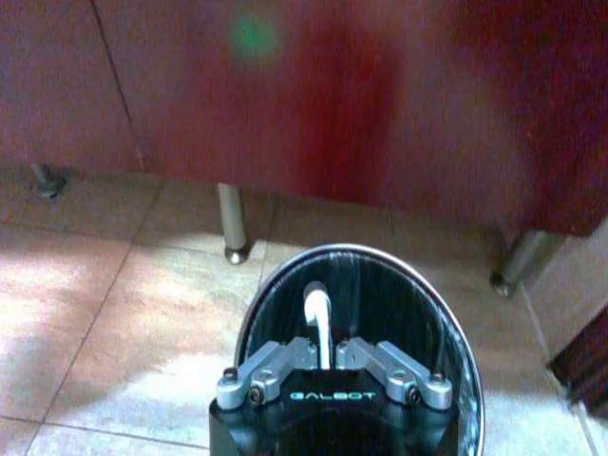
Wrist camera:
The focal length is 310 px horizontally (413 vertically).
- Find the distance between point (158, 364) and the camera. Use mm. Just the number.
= 544
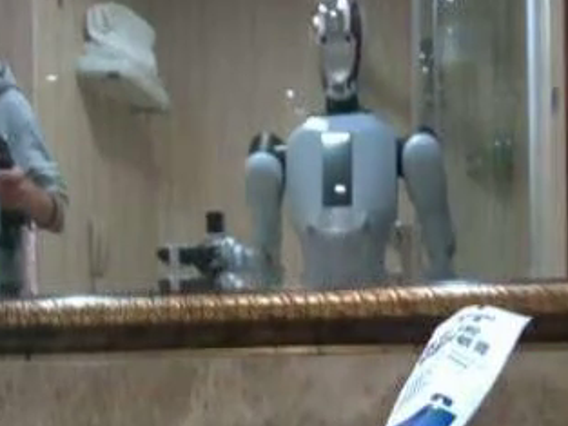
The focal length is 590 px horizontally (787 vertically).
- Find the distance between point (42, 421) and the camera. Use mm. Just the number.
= 717
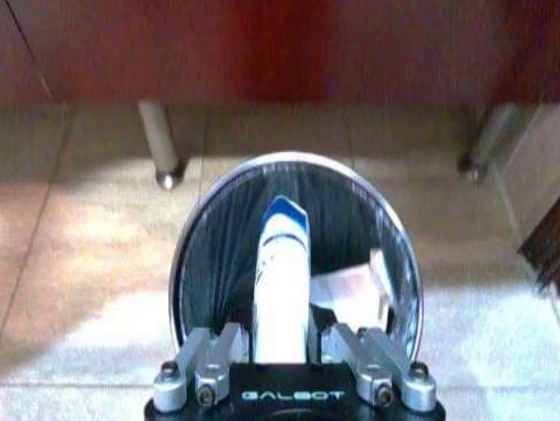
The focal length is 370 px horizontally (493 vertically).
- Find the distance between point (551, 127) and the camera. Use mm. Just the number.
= 600
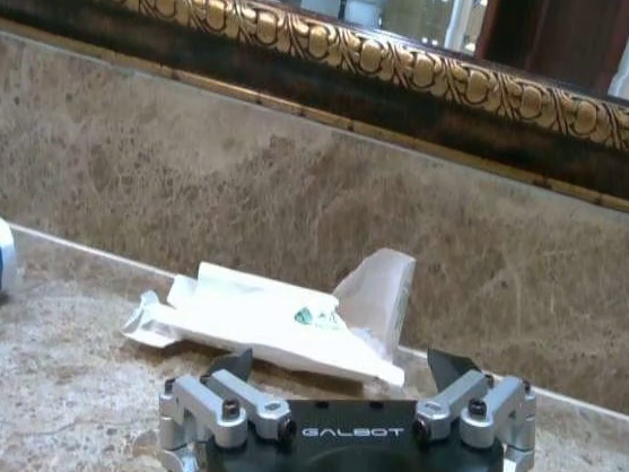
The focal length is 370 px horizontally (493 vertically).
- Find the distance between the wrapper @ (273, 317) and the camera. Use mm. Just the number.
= 245
